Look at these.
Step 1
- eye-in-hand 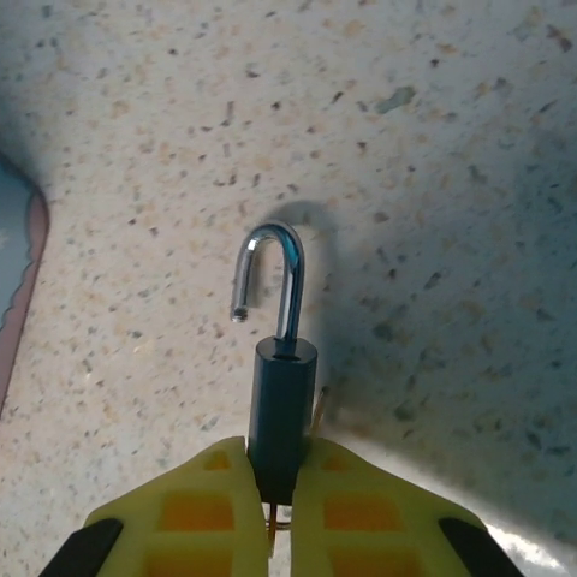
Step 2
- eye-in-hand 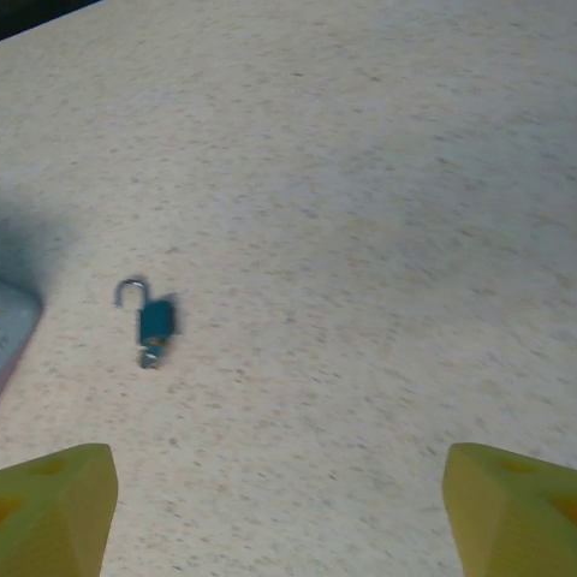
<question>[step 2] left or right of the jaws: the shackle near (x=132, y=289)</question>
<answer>Left</answer>
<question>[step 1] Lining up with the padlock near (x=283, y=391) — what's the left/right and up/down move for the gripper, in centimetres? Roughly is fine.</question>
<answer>0 cm to the right / 2 cm up</answer>
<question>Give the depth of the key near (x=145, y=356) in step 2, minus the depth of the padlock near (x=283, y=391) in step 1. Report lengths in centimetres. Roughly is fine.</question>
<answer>22 cm</answer>
